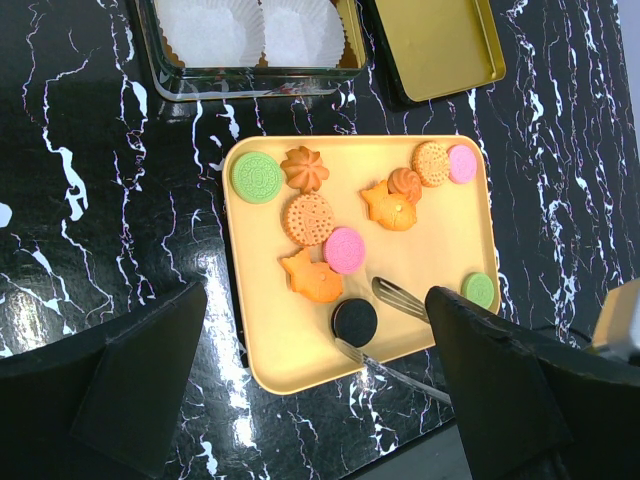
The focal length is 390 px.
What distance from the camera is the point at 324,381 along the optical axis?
0.347 metres

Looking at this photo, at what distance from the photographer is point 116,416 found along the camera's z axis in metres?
0.084

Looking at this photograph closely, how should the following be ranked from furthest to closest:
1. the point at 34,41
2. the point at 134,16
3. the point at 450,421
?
1. the point at 450,421
2. the point at 134,16
3. the point at 34,41

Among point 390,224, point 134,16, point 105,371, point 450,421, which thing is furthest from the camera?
point 450,421

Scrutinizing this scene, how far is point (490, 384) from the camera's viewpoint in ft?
0.319

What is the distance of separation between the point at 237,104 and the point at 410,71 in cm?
20.4

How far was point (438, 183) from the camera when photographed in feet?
1.378

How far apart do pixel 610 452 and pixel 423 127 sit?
41.0cm

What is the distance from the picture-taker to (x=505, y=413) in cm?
8.9

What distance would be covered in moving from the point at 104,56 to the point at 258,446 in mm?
335

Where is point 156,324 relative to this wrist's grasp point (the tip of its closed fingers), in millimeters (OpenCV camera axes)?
(-42, 2, -46)

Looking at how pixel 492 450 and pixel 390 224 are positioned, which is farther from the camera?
pixel 390 224

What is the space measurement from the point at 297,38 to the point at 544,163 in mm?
379

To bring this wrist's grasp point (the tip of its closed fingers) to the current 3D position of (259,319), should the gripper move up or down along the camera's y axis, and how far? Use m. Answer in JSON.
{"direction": "down", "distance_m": 0.045}

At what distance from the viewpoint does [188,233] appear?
31.2 centimetres

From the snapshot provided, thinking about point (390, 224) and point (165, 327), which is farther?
point (390, 224)

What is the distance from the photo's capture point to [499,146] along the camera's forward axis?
0.489m

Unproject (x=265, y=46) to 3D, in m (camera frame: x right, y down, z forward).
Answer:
(-0.049, -0.174, 0.341)

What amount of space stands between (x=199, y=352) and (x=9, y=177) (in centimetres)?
18.1

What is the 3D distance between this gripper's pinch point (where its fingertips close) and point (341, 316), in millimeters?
216

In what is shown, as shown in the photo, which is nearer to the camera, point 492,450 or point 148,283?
point 492,450

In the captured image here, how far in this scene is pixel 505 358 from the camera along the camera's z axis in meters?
0.090

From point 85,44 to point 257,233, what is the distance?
0.620 feet

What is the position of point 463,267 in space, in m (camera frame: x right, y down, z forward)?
(0.163, 0.027, 0.447)

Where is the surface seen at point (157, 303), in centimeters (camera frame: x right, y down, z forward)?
(-4.9, 1.8, 11.6)

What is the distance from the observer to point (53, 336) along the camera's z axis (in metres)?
0.268

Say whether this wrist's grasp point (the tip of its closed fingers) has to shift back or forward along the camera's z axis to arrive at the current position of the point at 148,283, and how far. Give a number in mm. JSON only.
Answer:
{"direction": "forward", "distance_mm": 148}
